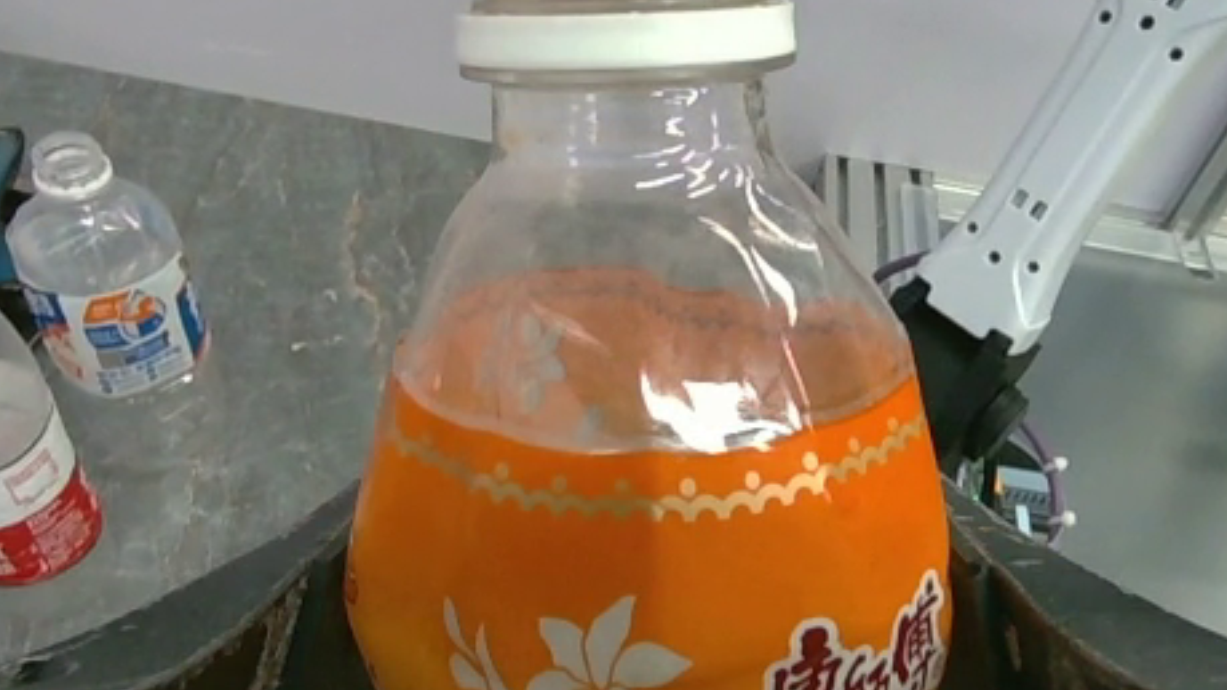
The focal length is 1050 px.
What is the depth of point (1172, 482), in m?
0.663
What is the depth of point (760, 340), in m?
0.085
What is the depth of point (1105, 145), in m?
0.462
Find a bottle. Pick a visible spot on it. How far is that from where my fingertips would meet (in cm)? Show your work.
Where the fingertips would meet: pixel (656, 474), depth ≈ 14.9 cm
Bottle: pixel (648, 579), depth ≈ 7.9 cm
Ahead = object depth - fingertip depth = 7.9 - 14.9 = -7.0 cm
Right of the fingertips ≈ 0.0 cm
Down from the fingertips ≈ -0.1 cm
Distance = √(ahead² + right² + down²) = √((-7.0)² + 0.0² + (-0.1)²) = 7.0 cm
